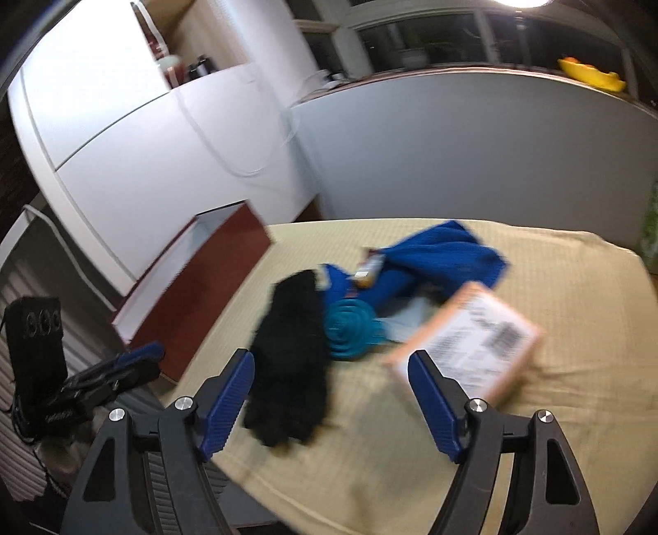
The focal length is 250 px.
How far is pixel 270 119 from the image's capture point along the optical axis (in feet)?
1.930

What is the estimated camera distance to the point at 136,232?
1.256ft

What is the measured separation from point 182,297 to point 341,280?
0.221 metres

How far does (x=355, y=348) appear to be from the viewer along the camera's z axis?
23.4cm

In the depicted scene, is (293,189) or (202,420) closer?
(202,420)

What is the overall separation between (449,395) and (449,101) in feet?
1.997

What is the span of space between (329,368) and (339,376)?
0.013m

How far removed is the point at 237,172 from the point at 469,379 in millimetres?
620

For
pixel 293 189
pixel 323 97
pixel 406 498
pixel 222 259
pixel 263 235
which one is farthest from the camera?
pixel 293 189

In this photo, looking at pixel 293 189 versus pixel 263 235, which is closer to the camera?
pixel 263 235

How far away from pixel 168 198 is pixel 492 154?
0.728 meters

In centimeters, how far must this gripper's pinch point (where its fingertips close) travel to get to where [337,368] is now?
11.8

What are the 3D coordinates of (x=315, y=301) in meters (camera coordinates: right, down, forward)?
(-0.016, 0.016, 0.272)

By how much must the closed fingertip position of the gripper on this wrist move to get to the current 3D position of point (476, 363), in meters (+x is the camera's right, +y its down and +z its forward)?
(0.096, 0.015, 0.017)

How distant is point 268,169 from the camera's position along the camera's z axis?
62.4 centimetres

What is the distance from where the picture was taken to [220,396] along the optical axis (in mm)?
77

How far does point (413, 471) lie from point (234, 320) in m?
0.301

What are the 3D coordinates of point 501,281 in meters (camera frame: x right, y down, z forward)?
(0.182, -0.005, 0.228)

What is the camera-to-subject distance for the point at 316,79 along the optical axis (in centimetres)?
68.5

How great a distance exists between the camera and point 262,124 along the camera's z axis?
0.572 metres

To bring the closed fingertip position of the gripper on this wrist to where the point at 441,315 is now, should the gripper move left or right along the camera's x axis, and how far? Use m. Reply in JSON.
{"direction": "right", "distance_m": 0.085}

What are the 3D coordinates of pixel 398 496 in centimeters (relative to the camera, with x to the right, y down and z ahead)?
(5.1, 15.8, 13.8)

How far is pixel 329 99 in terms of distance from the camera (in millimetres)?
544

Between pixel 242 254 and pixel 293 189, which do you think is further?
pixel 293 189

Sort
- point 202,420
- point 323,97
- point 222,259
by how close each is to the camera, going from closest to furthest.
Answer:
point 202,420
point 222,259
point 323,97

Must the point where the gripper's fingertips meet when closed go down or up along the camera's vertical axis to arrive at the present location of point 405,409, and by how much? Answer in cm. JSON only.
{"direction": "down", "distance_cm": 6.5}

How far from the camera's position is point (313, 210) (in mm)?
842
